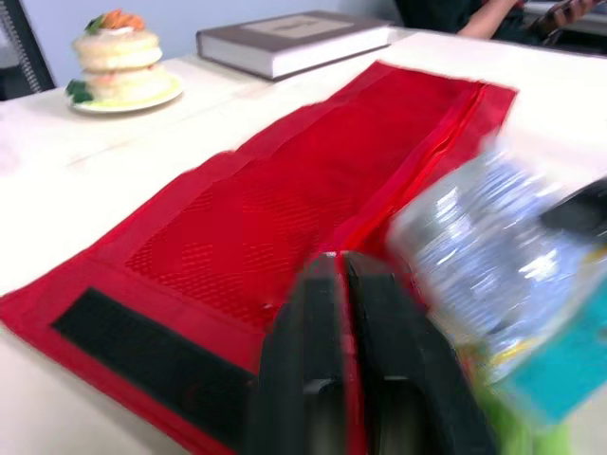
Guess how far point x=279, y=61 is from the lens.
Answer: ~0.446m
Guess how far point x=342, y=325 is from the lens.
Answer: ~0.064m
Guess how far point x=106, y=51 is from the lens.
Answer: ~0.344m
